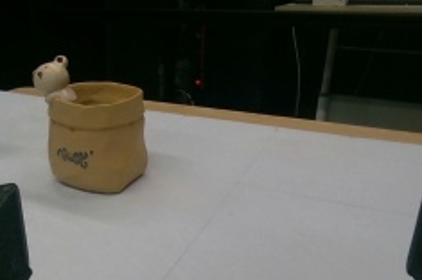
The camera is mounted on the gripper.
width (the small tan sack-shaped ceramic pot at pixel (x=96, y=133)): 8 cm.
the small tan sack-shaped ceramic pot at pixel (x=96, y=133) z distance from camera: 30 cm.
